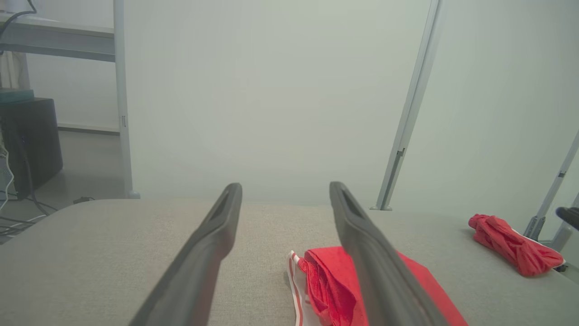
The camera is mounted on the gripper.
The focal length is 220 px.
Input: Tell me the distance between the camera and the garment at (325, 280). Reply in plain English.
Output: The camera sees the garment at (325, 280) at a depth of 26 cm.
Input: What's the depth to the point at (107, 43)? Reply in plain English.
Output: Seen from the camera, the point at (107, 43) lies at a depth of 68 cm.
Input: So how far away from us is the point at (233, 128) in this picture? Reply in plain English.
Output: The point at (233, 128) lies at roughly 77 cm from the camera.
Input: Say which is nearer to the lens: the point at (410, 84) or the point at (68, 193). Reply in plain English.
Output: Comparing the point at (410, 84) with the point at (68, 193), the nearer to the camera is the point at (410, 84).
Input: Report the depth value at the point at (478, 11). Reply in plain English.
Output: From where the picture was taken, the point at (478, 11) is about 76 cm away.
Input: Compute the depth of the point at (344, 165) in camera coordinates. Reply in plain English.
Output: From the lens, the point at (344, 165) is about 88 cm away.
